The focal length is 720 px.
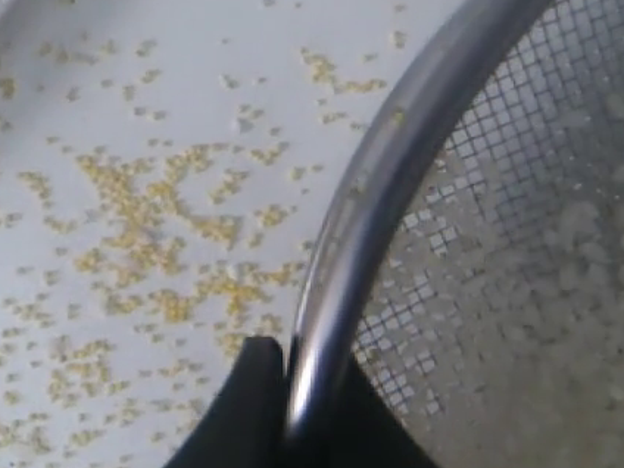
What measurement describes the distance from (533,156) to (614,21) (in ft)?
0.099

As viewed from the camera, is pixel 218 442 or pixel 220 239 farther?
pixel 220 239

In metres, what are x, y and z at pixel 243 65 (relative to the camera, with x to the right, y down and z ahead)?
(-0.014, -0.034, 0.144)

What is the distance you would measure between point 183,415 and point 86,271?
37 mm

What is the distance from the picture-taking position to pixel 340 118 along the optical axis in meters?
0.147

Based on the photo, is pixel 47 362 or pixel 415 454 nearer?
pixel 415 454

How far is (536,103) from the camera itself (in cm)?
14.6

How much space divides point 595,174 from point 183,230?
0.085 metres

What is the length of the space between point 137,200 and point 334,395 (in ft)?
0.227

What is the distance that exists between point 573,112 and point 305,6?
58mm

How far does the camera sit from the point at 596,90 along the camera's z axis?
14.7cm

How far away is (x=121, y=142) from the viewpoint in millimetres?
143

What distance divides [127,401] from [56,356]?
1.7 cm

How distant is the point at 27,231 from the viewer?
0.472 feet

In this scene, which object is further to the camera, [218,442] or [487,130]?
[487,130]

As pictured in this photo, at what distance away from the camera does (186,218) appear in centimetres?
14.7

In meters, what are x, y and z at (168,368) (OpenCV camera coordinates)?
(-0.030, 0.028, 0.152)

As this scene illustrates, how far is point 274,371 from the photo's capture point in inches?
4.03

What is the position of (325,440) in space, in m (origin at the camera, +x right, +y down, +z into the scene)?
(0.002, 0.024, 0.087)

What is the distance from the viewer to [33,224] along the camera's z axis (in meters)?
0.144

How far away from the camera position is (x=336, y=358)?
0.308ft
